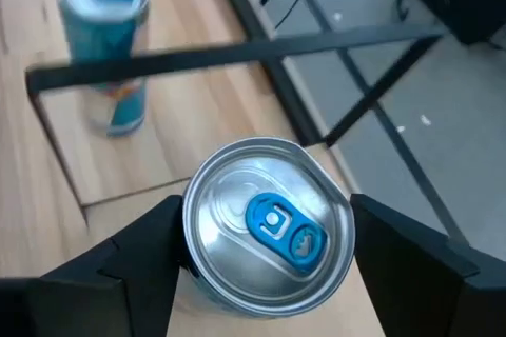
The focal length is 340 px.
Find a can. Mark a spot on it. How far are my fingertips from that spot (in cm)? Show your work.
Where the fingertips would meet: at (272, 208), depth ≈ 10.9 cm
Can: at (270, 231), depth ≈ 10.1 cm
Ahead = object depth − fingertip depth = 10.1 − 10.9 = -0.8 cm
Right of the fingertips ≈ -0.1 cm
Down from the fingertips ≈ 0.5 cm
Straight-line distance = √(ahead² + right² + down²) = √((-0.8)² + (-0.1)² + 0.5²) = 0.9 cm
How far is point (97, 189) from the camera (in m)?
0.280
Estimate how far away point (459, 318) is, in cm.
6.0
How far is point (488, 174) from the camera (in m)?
1.606
